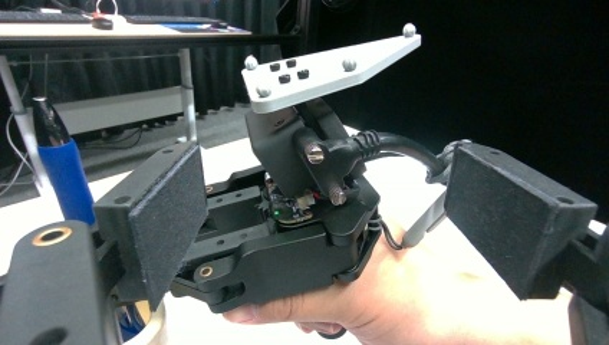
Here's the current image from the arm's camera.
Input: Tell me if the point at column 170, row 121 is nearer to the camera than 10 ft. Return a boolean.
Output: True
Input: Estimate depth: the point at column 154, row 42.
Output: Measured from the camera, the point at column 154, row 42 is 3.6 ft away.
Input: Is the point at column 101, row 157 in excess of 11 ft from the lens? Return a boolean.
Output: False
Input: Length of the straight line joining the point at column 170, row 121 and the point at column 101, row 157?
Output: From the point at column 170, row 121 to the point at column 101, row 157 it is 2.1 ft.
